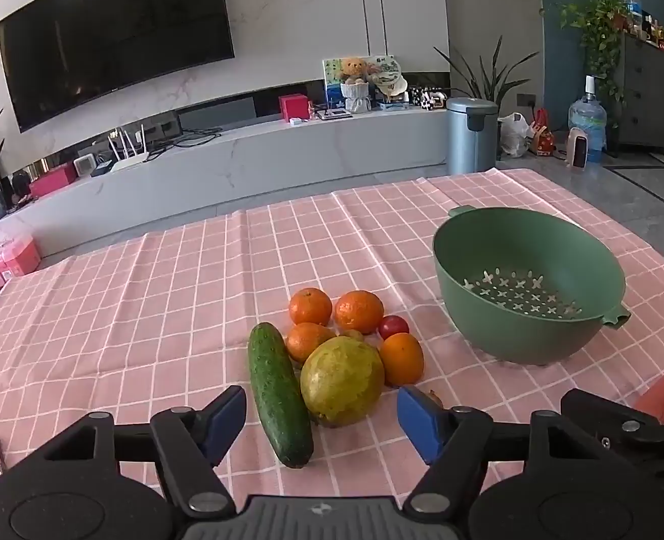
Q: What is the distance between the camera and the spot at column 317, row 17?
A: It's roughly 1595 mm from the lens.
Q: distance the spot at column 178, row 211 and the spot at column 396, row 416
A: Somewhere around 1684 mm.
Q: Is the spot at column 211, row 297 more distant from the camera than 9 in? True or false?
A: true
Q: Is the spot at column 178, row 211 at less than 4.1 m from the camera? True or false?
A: true
